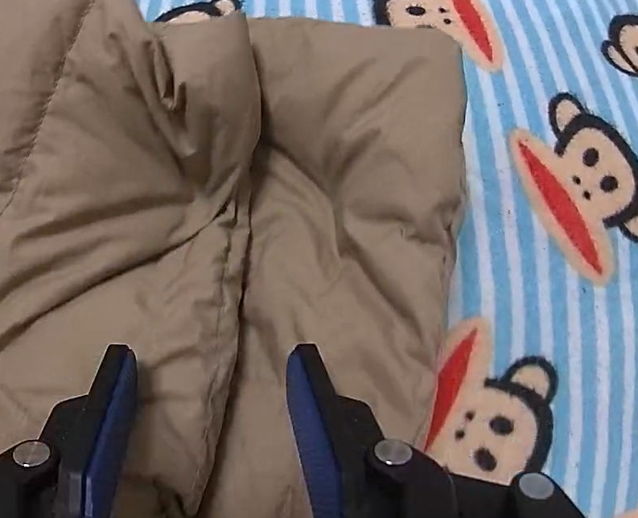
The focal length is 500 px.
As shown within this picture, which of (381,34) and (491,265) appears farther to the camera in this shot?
(491,265)

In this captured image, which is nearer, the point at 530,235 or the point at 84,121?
the point at 84,121

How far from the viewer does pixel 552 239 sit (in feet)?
0.70

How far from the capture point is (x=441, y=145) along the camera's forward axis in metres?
0.14

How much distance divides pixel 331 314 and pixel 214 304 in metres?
0.03

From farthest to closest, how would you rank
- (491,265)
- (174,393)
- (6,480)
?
(491,265), (174,393), (6,480)

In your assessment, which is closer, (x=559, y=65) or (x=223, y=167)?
(x=223, y=167)

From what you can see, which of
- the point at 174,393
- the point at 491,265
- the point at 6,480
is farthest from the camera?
the point at 491,265

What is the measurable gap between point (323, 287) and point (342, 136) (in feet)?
0.15

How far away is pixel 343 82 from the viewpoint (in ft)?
0.47

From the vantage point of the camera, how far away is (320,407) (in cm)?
9.4

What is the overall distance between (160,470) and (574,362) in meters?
0.18

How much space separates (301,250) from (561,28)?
22.1 centimetres

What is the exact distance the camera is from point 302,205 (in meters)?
0.15

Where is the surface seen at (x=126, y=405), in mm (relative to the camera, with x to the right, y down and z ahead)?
(-41, 33, 98)

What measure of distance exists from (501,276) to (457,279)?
21 mm

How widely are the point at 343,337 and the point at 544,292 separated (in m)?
0.12

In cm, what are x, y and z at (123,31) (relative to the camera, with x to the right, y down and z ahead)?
(-5.7, -6.9, 12.9)

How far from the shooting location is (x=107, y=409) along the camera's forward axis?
0.281 ft

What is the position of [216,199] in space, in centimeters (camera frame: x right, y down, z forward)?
(-3.1, -1.8, 14.5)

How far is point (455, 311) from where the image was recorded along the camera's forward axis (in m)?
0.21

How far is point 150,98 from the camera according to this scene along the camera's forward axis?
0.13 meters

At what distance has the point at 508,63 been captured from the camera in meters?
0.24
